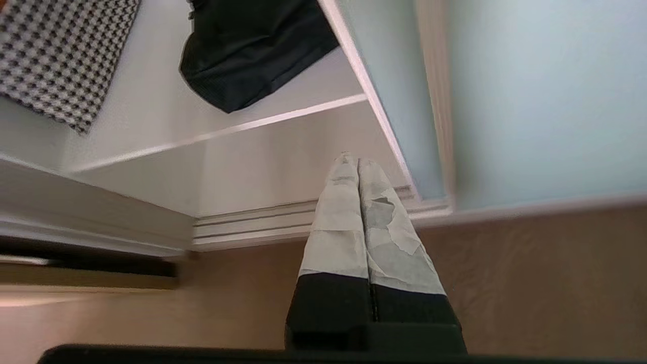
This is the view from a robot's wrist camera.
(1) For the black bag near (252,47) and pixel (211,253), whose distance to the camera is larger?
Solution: Pixel (211,253)
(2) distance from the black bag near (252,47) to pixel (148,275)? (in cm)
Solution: 92.6 centimetres
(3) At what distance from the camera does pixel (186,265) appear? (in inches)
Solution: 45.0 inches
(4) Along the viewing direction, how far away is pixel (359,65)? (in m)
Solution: 0.316 metres
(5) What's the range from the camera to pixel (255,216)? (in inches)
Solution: 40.6 inches
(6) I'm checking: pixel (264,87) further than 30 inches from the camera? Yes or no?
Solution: No
